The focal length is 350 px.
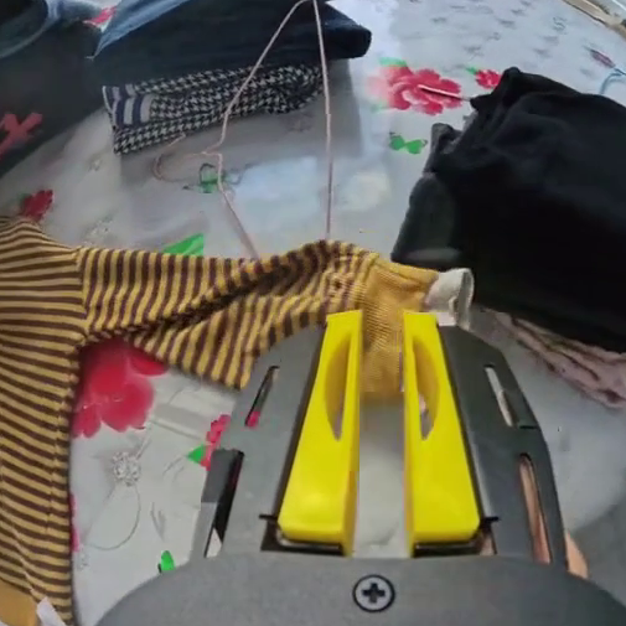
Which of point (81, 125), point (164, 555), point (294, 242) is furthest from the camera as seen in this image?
point (81, 125)

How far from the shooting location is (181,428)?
32.1 centimetres

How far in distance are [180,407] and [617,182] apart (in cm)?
48.2

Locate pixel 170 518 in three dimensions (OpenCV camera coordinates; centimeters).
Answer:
(-14.3, 19.4, 29.0)

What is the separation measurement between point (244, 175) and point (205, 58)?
181 mm

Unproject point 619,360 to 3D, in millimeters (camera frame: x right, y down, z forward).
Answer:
(335, 50, 285)

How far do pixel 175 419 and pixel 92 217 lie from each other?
310 mm

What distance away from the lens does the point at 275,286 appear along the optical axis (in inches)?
13.63

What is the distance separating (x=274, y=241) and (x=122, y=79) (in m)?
0.34

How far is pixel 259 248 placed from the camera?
1.267 ft

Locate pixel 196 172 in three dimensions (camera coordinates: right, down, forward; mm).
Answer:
(-160, -186, 439)

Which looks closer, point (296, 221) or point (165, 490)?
point (165, 490)

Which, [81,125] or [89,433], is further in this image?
[81,125]

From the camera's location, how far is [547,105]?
0.30 m

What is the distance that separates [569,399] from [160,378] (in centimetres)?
43.6

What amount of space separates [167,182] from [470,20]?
0.78 meters

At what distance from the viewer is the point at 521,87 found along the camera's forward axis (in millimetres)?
331

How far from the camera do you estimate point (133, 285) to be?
1.183ft

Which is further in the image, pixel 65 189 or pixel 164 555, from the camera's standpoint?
pixel 65 189

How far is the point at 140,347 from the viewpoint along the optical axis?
34.6cm

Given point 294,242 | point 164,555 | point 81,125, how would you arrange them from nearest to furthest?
point 164,555 → point 294,242 → point 81,125

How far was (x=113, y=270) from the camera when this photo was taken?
35.9cm

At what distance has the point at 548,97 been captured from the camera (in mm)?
304
